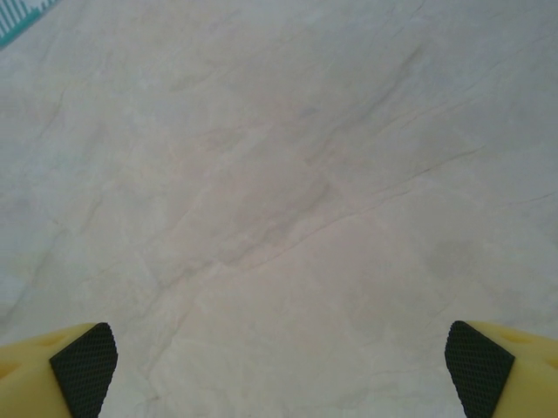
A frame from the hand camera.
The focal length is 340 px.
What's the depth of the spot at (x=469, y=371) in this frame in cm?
8 cm

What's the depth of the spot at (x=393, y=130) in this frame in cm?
20 cm

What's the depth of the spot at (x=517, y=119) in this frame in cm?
17 cm

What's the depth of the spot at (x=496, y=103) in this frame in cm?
18 cm

